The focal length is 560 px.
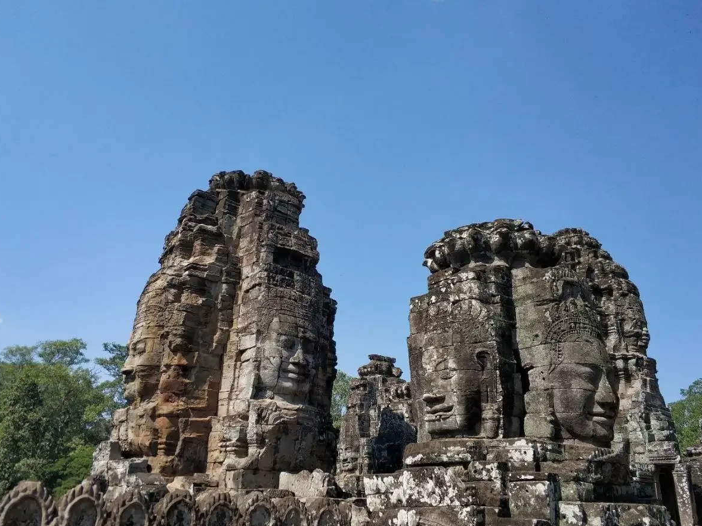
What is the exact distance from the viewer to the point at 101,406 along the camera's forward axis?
33.3 m

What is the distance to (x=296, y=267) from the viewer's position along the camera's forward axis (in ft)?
42.8

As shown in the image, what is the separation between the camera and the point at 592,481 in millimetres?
5286

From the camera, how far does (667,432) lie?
17.0 meters

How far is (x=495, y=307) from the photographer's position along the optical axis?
6395 millimetres

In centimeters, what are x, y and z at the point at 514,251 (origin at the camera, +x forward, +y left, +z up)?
(689, -201, 14)

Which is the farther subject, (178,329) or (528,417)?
(178,329)

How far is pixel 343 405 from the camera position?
49.4m

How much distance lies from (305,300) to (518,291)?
597 centimetres

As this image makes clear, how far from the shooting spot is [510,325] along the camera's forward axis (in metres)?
6.43

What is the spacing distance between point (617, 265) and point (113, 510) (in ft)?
58.0

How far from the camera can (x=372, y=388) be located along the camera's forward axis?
22.3 meters

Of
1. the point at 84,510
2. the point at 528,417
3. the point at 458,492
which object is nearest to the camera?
the point at 84,510

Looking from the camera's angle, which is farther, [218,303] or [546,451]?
[218,303]

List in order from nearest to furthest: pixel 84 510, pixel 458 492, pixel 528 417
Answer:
pixel 84 510 → pixel 458 492 → pixel 528 417

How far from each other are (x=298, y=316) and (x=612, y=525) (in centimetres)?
756

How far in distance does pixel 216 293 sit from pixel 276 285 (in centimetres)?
184

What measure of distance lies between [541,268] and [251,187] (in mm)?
9291

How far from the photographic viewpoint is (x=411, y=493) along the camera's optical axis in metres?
5.47

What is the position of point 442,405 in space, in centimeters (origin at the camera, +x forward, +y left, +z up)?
(592, -97, -152)

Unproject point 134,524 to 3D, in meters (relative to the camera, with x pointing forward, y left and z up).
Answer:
(4.10, 1.61, -1.94)

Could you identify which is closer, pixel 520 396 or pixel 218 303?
pixel 520 396

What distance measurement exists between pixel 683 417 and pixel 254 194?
41688 millimetres
